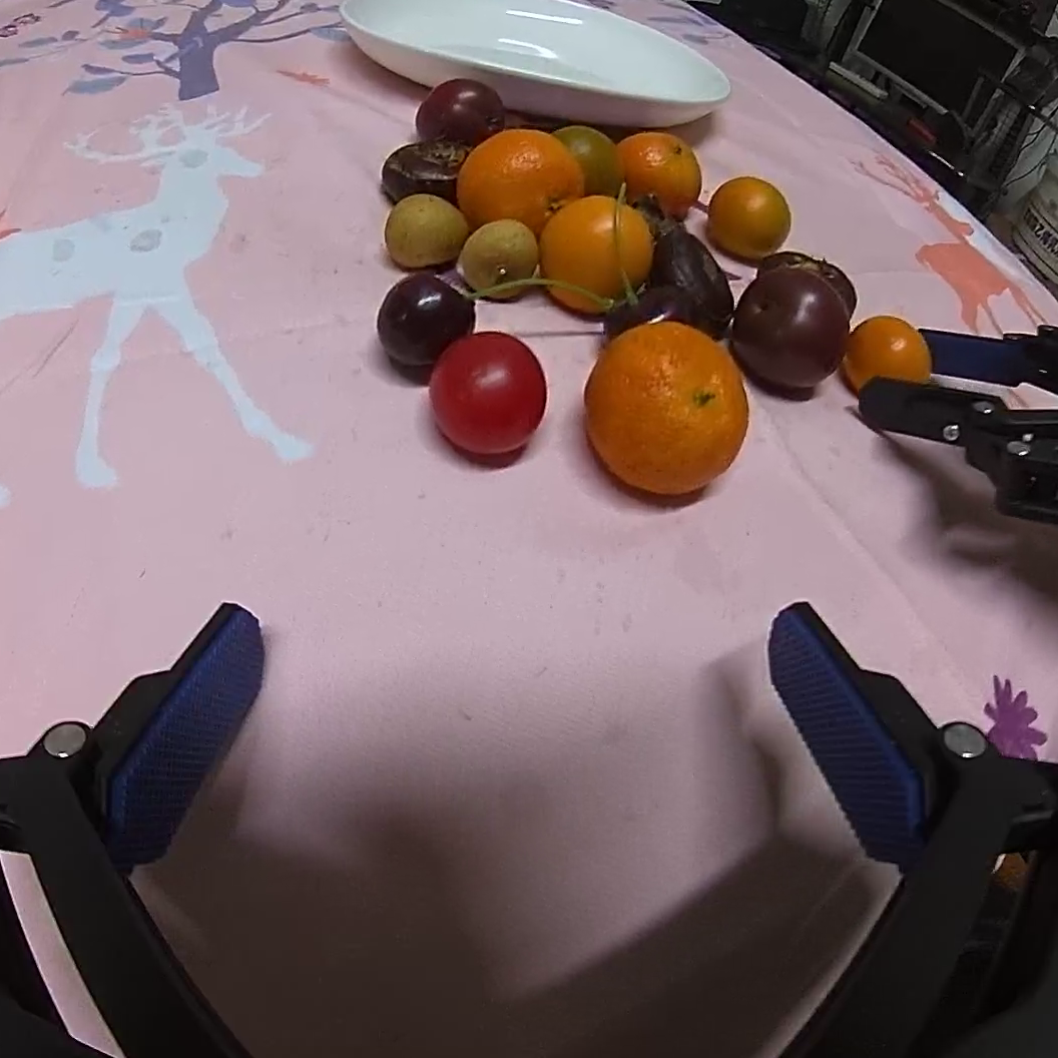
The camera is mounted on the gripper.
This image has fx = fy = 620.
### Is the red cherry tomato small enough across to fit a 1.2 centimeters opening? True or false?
false

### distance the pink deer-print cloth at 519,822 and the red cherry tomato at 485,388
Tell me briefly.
Just about 9.7 centimeters.

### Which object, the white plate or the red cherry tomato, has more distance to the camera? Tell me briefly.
The white plate is further.

